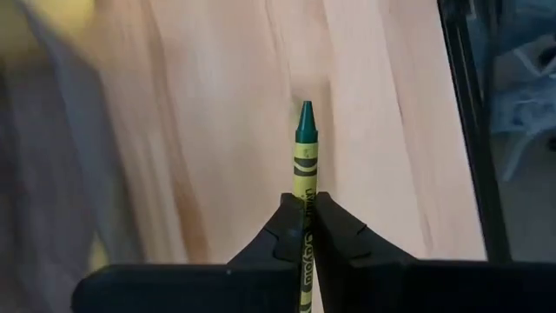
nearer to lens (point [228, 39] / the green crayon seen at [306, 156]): the green crayon seen at [306, 156]
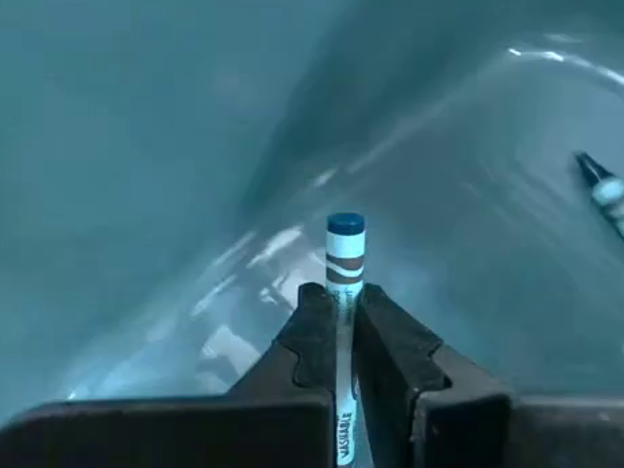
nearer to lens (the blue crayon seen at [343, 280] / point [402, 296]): the blue crayon seen at [343, 280]
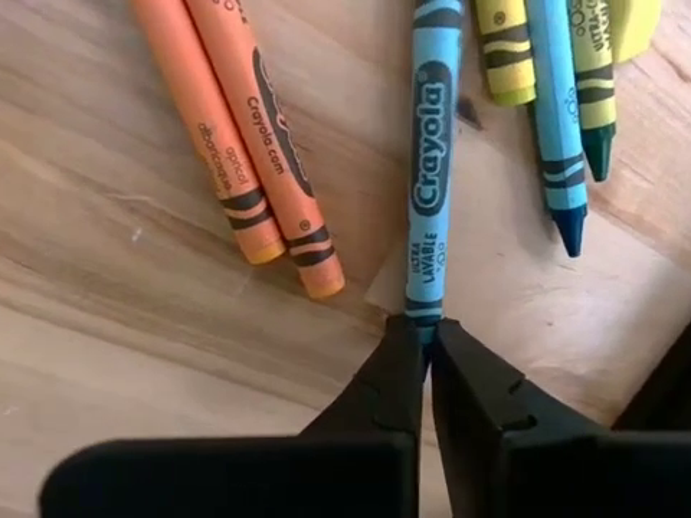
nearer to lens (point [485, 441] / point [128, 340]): point [485, 441]
